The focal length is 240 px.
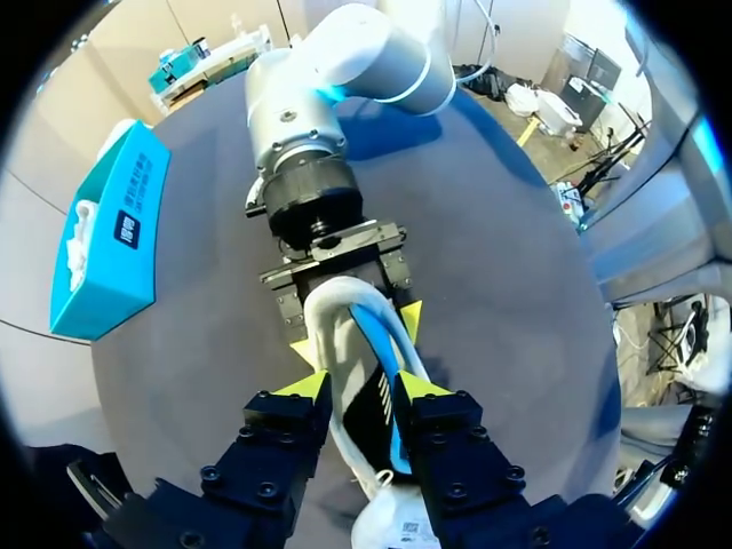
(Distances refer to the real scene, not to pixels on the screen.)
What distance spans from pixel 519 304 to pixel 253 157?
1.426 ft

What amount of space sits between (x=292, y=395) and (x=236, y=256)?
246mm

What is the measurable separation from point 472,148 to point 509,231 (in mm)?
146

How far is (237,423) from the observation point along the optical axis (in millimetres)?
223

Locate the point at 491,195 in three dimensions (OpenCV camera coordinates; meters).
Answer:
(0.171, -0.114, 0.278)

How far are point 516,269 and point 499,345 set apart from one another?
95mm

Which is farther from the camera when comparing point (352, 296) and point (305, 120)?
point (305, 120)

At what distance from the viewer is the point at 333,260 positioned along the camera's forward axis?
20.1cm

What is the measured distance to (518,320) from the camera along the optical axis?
23.4cm

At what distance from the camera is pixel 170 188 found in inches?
13.10

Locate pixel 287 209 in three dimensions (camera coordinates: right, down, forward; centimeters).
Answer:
(-4.6, -4.3, 13.8)

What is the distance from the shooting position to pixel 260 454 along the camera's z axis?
0.055 meters

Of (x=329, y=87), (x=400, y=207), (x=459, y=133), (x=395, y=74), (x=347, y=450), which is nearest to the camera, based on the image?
(x=347, y=450)

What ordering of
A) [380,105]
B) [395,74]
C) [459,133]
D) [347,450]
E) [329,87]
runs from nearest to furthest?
1. [347,450]
2. [395,74]
3. [329,87]
4. [459,133]
5. [380,105]

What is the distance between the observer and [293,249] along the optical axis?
0.205 m

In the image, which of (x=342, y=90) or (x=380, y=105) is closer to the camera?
(x=342, y=90)

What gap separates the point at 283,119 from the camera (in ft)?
0.576

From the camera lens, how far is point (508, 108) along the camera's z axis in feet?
4.443

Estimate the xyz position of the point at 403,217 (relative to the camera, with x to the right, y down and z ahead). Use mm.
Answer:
(46, -73, 276)

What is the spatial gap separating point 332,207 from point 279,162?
0.295 ft

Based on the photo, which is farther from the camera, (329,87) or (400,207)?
(400,207)

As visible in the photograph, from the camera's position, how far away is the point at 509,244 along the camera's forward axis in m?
0.259

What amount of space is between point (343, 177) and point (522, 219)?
0.840 feet
